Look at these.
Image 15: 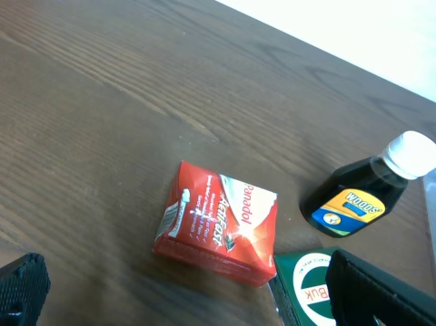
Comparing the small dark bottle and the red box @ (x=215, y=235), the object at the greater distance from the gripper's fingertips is the small dark bottle.
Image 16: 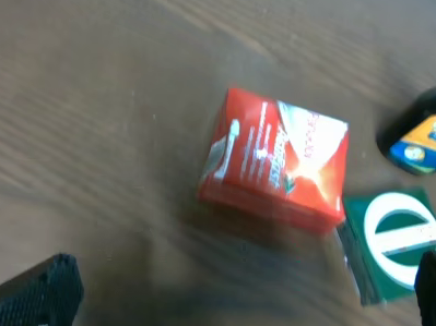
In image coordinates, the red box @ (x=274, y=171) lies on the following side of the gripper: right.
